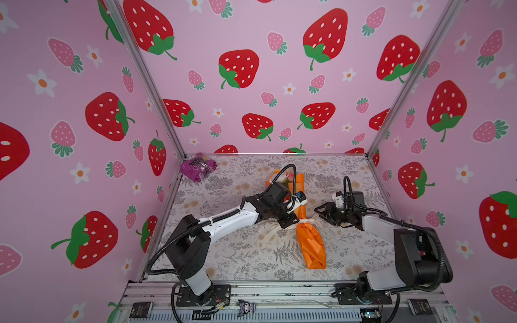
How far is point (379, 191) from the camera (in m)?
1.074
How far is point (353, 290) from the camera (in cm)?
75.7
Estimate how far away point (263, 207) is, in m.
0.632
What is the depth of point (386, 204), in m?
1.032
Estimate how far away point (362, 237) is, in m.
0.907
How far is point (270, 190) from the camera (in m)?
0.673
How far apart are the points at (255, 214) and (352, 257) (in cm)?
53.9
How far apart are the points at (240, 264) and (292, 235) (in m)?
0.266
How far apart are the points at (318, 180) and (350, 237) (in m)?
0.344
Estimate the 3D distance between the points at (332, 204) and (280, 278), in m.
0.373
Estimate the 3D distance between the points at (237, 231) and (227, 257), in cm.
12.1
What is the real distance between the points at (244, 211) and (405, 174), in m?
0.852
